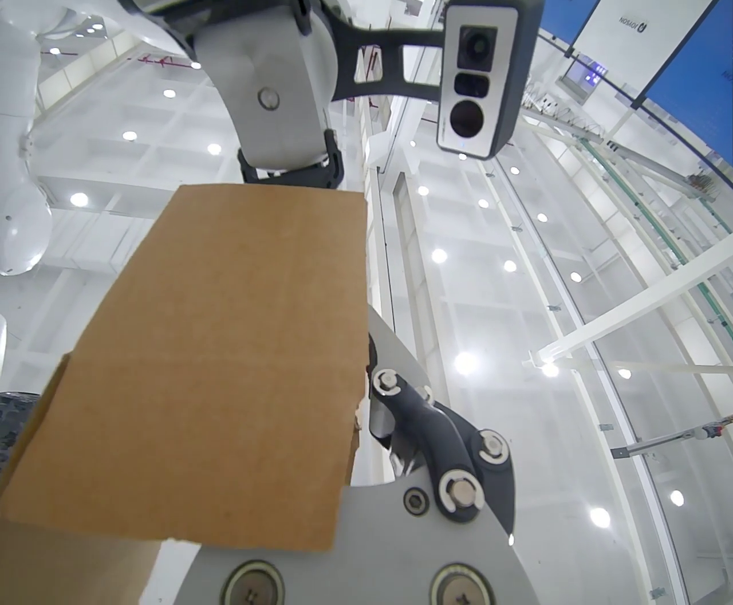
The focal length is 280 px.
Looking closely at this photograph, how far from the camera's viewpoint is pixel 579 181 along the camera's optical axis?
565.3 centimetres

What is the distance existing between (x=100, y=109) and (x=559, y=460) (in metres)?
10.80

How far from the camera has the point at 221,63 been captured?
0.306 feet

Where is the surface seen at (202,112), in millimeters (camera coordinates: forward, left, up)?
(6507, 3842, 4924)

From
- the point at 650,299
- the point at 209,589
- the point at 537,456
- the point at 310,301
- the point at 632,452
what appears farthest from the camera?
the point at 537,456

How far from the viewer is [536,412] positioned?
3907 millimetres

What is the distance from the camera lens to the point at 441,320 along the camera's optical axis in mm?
4922

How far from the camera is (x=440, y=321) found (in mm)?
4905

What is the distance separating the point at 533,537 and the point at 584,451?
137.0 centimetres

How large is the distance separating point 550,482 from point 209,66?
4800 mm

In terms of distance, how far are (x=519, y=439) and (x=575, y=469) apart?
0.77 m

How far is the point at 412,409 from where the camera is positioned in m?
0.08

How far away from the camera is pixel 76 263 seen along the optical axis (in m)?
4.47

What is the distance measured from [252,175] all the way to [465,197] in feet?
24.14

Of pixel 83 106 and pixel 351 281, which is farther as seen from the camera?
pixel 83 106

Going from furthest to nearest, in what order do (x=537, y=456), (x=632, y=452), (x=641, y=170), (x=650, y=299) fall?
1. (x=641, y=170)
2. (x=537, y=456)
3. (x=632, y=452)
4. (x=650, y=299)

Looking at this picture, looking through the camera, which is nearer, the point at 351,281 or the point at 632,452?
the point at 351,281

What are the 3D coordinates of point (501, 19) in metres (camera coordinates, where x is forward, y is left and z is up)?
(0.095, -0.055, 0.111)

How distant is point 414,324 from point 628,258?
4.04m

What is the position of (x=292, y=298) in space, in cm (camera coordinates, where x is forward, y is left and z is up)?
(7.6, 1.8, 0.3)

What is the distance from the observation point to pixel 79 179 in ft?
15.64

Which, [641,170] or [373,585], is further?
[641,170]

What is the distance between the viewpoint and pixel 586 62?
280.4 centimetres
